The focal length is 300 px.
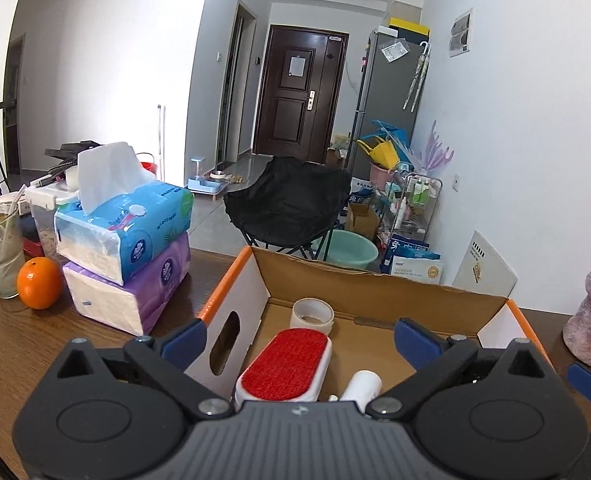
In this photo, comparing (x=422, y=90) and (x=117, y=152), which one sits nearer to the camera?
(x=117, y=152)

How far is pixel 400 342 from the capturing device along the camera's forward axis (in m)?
0.124

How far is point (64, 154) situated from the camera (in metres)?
0.257

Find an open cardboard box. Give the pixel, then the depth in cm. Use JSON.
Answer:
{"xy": [342, 284], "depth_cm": 31.9}

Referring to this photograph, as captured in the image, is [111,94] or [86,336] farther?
[111,94]

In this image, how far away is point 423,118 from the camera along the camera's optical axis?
2.228 metres

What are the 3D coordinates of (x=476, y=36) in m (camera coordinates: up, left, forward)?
(1.261, -1.094, 1.227)

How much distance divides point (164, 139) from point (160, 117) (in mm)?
207

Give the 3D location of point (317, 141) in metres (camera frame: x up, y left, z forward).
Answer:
(1.490, -0.329, 4.295)

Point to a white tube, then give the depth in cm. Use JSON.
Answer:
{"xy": [362, 385], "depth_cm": 22.0}

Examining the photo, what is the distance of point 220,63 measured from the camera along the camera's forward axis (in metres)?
2.591

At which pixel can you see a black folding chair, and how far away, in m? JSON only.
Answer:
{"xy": [286, 202], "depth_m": 1.550}

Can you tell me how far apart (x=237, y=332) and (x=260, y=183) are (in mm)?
1342

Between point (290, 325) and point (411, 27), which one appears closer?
point (290, 325)

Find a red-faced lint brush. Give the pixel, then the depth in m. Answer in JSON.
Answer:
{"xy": [286, 365], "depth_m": 0.203}

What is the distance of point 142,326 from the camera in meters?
0.252

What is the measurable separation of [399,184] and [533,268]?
1.152 metres

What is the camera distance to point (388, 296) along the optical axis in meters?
0.315

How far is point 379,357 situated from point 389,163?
7.169 feet

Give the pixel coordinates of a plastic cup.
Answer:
(3,253)

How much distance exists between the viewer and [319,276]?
319 millimetres

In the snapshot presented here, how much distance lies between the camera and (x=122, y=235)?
21.8 centimetres
